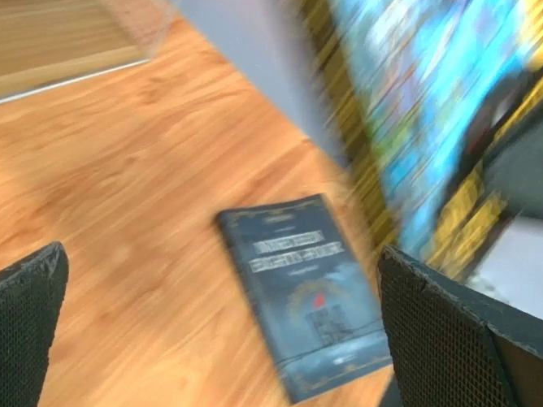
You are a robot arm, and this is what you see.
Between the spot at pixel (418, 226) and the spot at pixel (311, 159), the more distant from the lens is the spot at pixel (311, 159).
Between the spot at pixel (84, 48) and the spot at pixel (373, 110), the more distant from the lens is the spot at pixel (84, 48).
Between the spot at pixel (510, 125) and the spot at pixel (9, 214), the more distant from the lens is the spot at pixel (9, 214).
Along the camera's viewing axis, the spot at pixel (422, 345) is 11.8 centimeters out.
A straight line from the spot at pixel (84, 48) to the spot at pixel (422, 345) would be 58.6 centimeters long.
